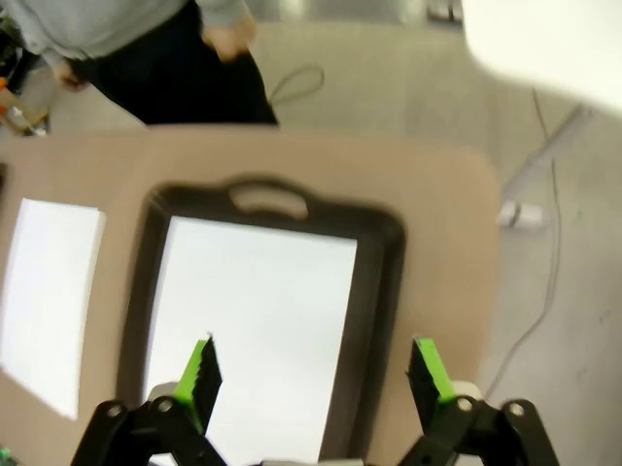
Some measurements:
Depth check: which is nearer the camera, the surface at column 85, row 99 or the surface at column 161, row 372? -> The surface at column 161, row 372
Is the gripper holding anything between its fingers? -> No, nothing is held.
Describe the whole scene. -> A gripper with green-lined fingers is above a tan table that holds a dark tray with a white sheet in it, and another white sheet or stack lies to the left. A person in a grey top and dark trousers stands beyond the table. Cables run across the pale floor.
What's the camera depth reading for the surface at column 186, row 211 in cm? -> 38.3 cm
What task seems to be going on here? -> The gripper seems to be getting ready to handle the white sheets on and beside the tray, though the exact task isn't clear.
What's the depth to the surface at column 430, row 17 in cm? -> 134.4 cm
